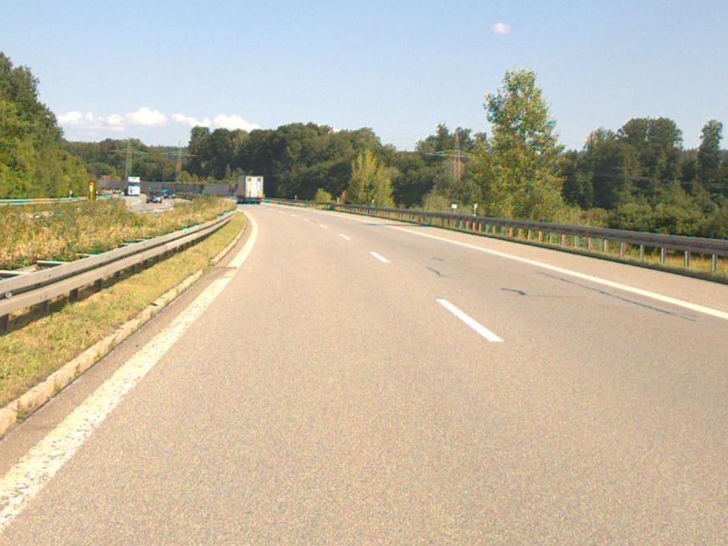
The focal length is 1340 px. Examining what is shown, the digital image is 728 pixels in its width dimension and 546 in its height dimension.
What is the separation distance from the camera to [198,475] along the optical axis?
733 cm

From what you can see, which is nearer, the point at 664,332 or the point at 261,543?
the point at 261,543

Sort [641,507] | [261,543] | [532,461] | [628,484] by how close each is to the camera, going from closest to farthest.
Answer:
[261,543] → [641,507] → [628,484] → [532,461]

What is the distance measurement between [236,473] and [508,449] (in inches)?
68.4

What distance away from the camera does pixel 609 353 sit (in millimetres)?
13294

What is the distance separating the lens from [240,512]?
21.5 ft

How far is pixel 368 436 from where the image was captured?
28.1ft

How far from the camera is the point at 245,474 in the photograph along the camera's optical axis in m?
7.34

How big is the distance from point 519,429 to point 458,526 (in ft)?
8.58

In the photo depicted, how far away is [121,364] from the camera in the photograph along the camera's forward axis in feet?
39.0

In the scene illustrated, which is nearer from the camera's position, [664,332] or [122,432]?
[122,432]

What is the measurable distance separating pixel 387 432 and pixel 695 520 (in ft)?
8.63

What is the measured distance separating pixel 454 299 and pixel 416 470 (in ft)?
41.2

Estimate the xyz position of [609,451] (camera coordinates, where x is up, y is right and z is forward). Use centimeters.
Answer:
(-102, 147, 817)

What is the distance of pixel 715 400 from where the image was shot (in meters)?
10.3

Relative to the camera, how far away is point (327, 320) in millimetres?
16499

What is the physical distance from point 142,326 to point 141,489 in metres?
8.50

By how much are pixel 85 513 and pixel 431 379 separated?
513cm

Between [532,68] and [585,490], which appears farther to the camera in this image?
[532,68]

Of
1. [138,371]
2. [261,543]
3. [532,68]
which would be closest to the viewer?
[261,543]

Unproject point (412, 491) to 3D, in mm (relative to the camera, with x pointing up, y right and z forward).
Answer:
(-1077, 248, 7010)

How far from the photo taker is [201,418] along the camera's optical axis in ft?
30.0

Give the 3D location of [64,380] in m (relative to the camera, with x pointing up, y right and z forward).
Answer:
(-0.80, -2.34, 10.43)
